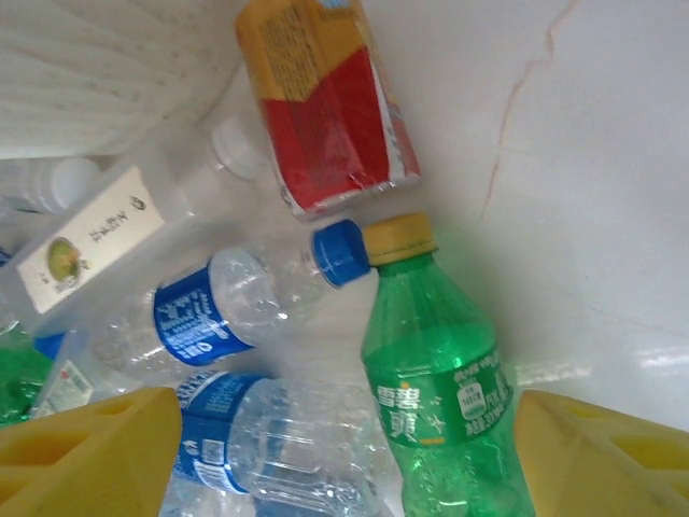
- Were this image turned on its side counterclockwise, would the red-and-orange bottle seen at (x=323, y=102) be shown above or below the green bottle seen at (x=436, y=377)?
(a) above
(b) below
- b
- If a card slides sideways across the lens and the green bottle seen at (x=436, y=377) is still visible after the red-and-orange bottle seen at (x=323, y=102) is hidden, which side did the card come from, left or right?
(a) left
(b) right
- a
